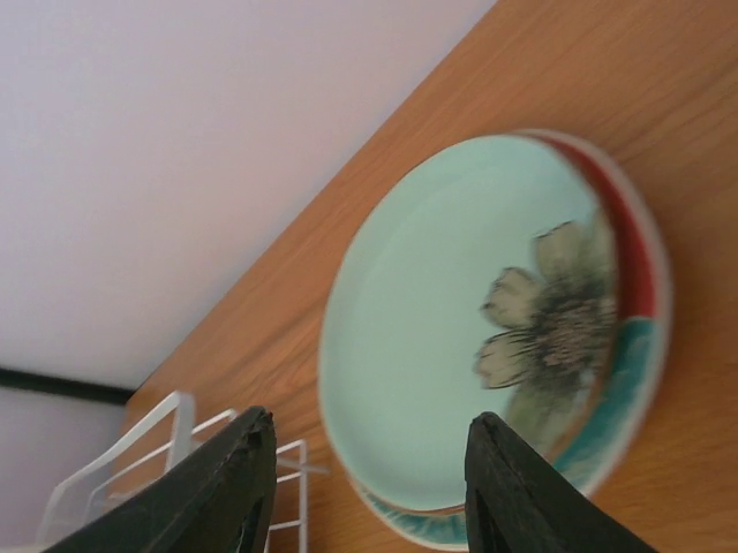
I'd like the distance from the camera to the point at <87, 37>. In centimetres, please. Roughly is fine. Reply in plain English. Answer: The point at <87, 37> is at a depth of 34cm.
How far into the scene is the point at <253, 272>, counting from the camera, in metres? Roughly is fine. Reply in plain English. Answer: Along the camera's viewing axis, the point at <253, 272> is 0.56m out.
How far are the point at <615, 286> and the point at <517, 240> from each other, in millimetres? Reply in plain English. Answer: A straight line from the point at <615, 286> to the point at <517, 240> would be 66mm long.
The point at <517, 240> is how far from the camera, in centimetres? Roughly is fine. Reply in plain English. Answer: The depth of the point at <517, 240> is 23cm.
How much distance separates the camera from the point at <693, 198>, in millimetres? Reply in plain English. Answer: From where the picture was taken, the point at <693, 198> is about 186mm away.
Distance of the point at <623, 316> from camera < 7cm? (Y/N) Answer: N.
